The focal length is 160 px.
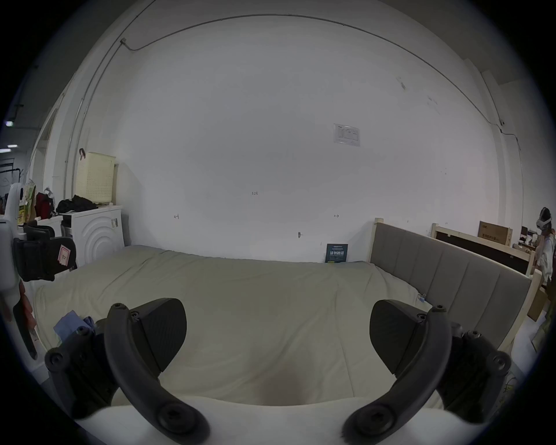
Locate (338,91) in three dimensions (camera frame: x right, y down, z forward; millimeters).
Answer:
(506, -1104, 1029)

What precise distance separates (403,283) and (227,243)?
1.19 m

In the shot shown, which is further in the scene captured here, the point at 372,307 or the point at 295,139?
the point at 295,139

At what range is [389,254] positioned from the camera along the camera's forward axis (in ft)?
2.92

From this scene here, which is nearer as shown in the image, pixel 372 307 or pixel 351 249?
pixel 372 307

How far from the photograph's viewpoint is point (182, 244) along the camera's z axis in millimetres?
1194

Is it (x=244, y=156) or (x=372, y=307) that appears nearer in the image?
(x=372, y=307)

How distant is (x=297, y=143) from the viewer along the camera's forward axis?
1.10m

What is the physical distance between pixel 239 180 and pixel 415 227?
62.96 inches

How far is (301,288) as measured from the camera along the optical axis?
761mm

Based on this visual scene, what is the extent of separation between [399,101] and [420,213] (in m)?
1.11

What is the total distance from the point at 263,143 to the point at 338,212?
746 millimetres

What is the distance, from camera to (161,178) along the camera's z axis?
1.12 meters

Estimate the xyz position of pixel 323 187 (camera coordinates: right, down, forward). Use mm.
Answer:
(325, -256, 1150)

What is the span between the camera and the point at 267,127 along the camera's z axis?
108.1 cm

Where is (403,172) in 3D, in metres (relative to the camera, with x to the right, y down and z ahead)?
(1.095, -0.441, 1.120)

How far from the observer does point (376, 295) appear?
2.130ft

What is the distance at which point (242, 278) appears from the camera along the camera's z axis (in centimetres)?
83.2

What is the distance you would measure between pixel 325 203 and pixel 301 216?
207 mm

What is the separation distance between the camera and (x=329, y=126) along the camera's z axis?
1083 mm

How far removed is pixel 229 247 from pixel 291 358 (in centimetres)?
94.9
